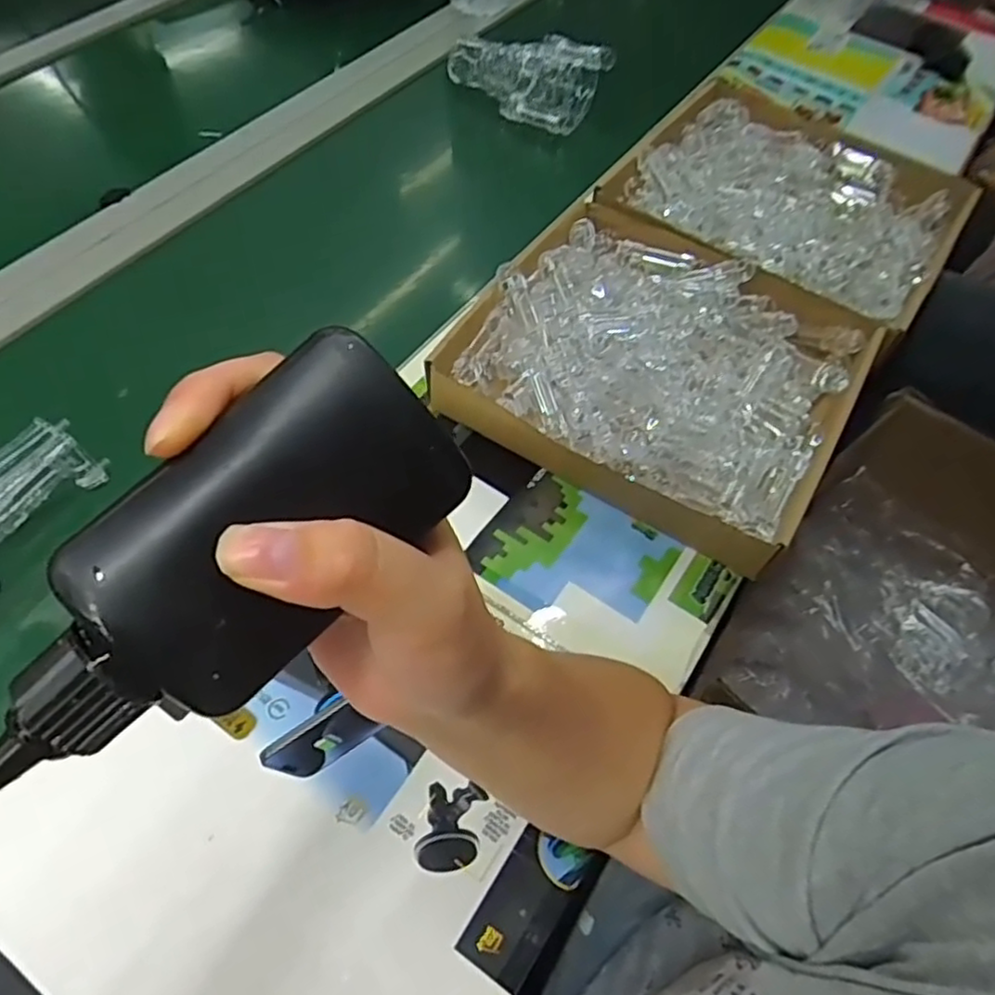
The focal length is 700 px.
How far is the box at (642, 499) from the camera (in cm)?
59.4
